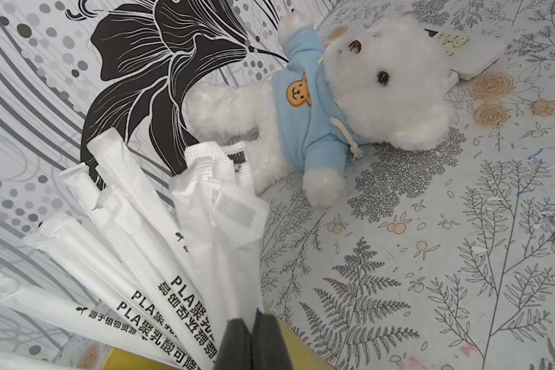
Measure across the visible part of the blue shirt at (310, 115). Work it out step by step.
Real size ≈ 16.1 cm
Edge pixels: (300, 29), (317, 168)
Size in the image = sqrt((317 - 300)^2 + (168 - 29)^2) = 140 px
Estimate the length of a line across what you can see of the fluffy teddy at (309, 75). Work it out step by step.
Real size ≈ 17.5 cm
Edge pixels: (280, 23), (355, 156)
Size in the image = sqrt((355 - 280)^2 + (156 - 23)^2) = 153 px
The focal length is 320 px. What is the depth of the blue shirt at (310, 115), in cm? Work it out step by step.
Distance from the camera = focal length * real size / size in the image = 320 * 16.1 / 140 = 36.8 cm
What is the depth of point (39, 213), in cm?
45.2
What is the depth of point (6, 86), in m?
0.410
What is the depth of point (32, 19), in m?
0.414
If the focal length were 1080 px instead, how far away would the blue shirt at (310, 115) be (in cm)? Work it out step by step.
Distance from the camera = focal length * real size / size in the image = 1080 * 16.1 / 140 = 124.2 cm
